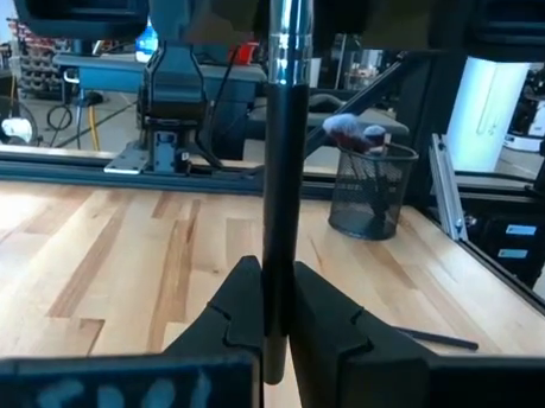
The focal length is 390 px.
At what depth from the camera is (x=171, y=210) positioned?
46.5cm

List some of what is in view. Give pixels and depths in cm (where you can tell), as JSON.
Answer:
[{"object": "makeup brush", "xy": [274, 171], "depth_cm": 8.2}, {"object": "dark mesh cup", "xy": [373, 187]}]

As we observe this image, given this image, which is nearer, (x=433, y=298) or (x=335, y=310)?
(x=335, y=310)

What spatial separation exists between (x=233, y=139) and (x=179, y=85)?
1.282 ft

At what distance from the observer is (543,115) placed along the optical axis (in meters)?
4.696

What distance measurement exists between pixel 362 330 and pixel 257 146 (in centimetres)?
84.8

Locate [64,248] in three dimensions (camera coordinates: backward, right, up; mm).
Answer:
(-351, -198, -42)

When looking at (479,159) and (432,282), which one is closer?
(432,282)

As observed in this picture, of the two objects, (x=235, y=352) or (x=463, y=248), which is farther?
(x=463, y=248)

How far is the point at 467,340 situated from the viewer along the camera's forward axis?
29.5cm

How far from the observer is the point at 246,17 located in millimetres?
81

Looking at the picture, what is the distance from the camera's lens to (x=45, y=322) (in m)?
0.258

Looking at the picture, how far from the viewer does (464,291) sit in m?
0.370

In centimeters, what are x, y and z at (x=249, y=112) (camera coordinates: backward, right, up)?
(-85.5, -5.1, 20.4)

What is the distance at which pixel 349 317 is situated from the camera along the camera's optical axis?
0.073m

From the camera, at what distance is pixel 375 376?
50 mm

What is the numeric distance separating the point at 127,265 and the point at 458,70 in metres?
0.468

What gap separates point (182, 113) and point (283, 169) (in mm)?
439
